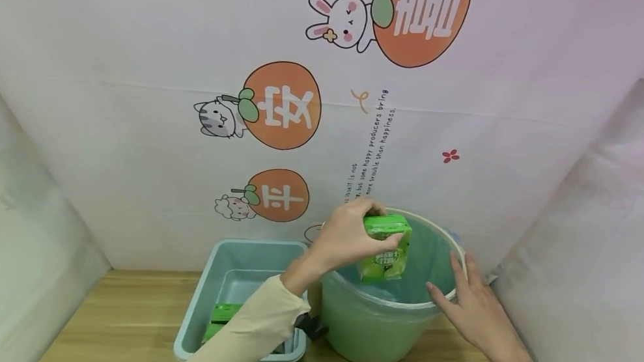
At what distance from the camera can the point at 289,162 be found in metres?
0.568

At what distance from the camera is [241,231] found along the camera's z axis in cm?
70.1

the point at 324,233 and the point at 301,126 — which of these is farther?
the point at 301,126

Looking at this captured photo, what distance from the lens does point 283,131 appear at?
0.526 metres

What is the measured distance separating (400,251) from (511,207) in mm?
379

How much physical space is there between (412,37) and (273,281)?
406 mm

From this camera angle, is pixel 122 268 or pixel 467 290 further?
pixel 122 268

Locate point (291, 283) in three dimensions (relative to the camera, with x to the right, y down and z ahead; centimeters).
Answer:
(-3.5, 13.3, 35.8)

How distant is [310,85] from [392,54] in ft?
0.422

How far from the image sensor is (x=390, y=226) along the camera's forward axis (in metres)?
0.412

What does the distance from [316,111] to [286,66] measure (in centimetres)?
8.4

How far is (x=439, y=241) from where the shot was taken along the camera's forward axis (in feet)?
1.990

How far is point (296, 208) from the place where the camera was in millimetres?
647

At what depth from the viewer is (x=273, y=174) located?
59.1 cm

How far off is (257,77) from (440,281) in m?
0.534

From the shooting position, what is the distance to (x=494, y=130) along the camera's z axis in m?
0.552

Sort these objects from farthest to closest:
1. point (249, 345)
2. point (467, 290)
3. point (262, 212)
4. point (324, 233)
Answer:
point (262, 212), point (467, 290), point (324, 233), point (249, 345)

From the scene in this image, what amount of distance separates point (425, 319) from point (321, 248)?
0.745 feet

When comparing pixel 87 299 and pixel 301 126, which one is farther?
pixel 87 299

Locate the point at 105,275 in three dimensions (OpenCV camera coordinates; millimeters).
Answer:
(-536, 262, 777)

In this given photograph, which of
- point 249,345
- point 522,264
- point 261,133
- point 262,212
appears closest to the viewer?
point 249,345

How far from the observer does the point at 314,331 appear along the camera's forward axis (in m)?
0.368

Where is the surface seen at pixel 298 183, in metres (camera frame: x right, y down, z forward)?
(-0.045, 0.006, 0.602)
